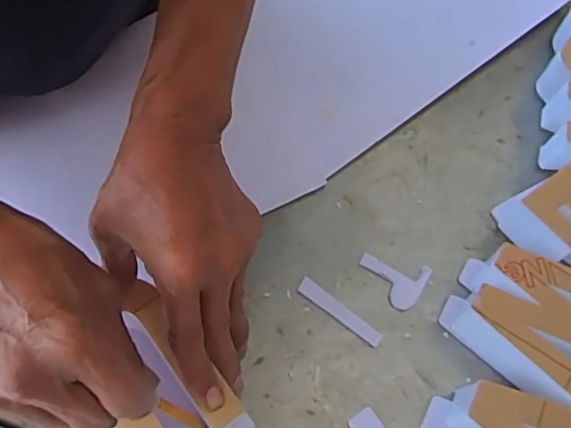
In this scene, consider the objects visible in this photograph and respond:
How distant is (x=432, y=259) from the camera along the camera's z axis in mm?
441

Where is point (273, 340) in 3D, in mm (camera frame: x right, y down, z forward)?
(-9, 86, 403)

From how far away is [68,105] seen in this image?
47.1 cm

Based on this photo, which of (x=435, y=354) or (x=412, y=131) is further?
(x=412, y=131)

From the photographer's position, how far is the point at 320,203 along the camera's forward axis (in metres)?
0.451

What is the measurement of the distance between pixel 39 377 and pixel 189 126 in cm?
14.5

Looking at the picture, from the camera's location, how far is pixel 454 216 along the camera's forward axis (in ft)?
1.506

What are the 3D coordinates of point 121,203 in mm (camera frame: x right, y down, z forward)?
(-88, -6, 303)

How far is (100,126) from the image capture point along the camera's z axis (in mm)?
479

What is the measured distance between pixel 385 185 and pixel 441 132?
0.074 m

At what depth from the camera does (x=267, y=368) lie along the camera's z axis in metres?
0.395

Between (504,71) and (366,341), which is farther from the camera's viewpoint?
(504,71)

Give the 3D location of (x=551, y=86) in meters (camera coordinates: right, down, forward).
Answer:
(0.220, -0.108, 0.496)

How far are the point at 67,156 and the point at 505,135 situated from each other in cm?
36.9

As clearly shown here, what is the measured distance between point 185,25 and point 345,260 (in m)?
0.214

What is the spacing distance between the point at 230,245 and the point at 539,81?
1.140 ft

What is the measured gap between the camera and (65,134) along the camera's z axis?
1.546ft

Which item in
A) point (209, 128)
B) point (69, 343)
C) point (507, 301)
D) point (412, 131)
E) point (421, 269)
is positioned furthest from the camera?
point (412, 131)

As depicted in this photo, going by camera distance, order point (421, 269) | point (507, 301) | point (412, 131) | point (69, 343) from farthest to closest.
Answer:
point (412, 131)
point (421, 269)
point (507, 301)
point (69, 343)

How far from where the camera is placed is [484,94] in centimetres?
51.4

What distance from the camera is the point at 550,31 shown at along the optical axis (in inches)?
21.50

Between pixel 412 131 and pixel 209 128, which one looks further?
pixel 412 131

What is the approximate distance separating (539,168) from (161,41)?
0.329 metres
